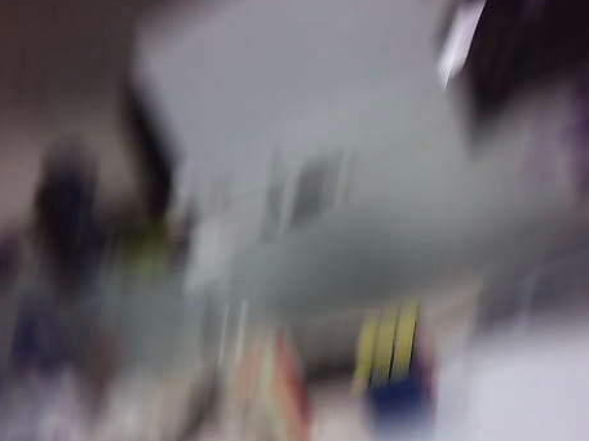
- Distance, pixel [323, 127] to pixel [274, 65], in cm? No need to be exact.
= 12
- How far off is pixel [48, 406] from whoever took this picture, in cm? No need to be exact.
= 72
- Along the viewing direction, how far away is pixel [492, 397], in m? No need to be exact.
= 0.50
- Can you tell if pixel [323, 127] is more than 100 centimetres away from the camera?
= no
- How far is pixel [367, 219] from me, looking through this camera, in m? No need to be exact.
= 0.71
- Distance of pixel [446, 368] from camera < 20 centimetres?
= no
